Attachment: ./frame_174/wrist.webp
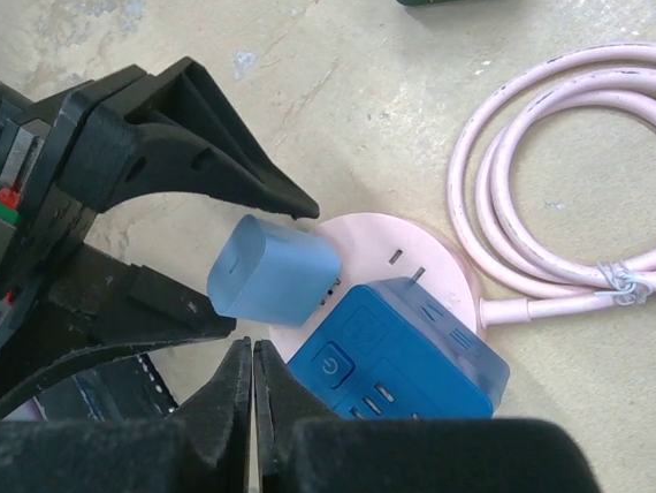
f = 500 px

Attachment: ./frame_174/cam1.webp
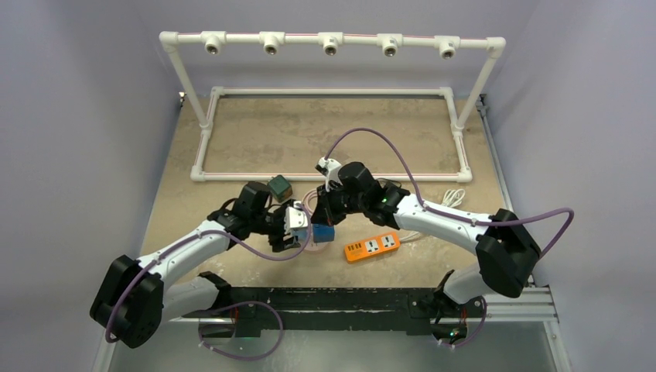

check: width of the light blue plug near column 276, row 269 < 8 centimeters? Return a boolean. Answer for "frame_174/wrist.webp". true
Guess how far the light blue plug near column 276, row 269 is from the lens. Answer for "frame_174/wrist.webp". about 20.2 centimeters
